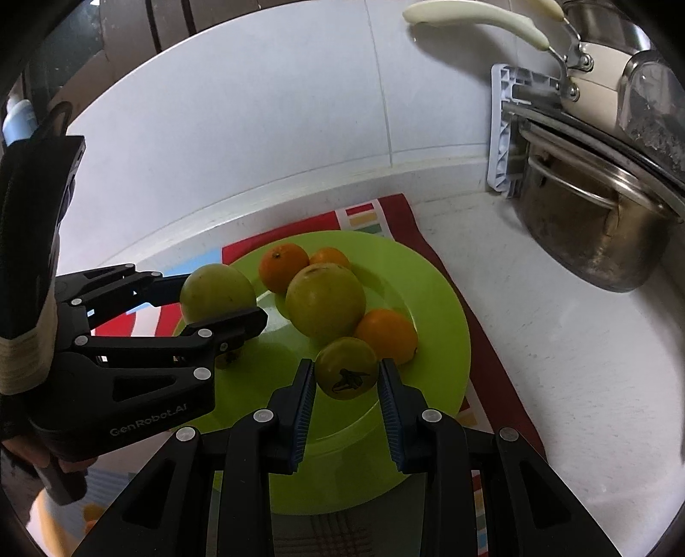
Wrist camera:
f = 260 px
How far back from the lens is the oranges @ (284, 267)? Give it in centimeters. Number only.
19.2

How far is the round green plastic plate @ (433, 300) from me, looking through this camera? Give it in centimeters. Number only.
16.8

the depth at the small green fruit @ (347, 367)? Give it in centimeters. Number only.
10.6

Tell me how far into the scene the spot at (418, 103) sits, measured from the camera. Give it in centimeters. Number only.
21.4

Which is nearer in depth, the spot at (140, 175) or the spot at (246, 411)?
spot at (246, 411)

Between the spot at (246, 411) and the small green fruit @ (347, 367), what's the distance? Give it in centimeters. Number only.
9.1

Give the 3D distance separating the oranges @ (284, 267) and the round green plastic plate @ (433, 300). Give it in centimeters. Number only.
10.9

